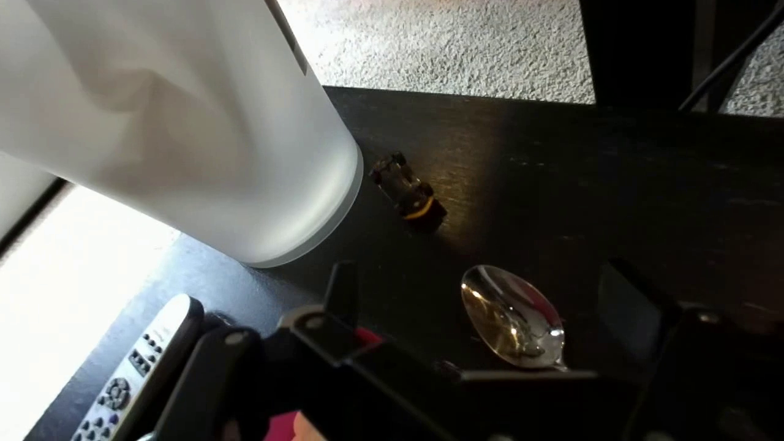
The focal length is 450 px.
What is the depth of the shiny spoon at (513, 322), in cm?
25.8
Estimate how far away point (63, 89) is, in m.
0.23
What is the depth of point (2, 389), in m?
1.55
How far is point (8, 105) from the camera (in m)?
0.23
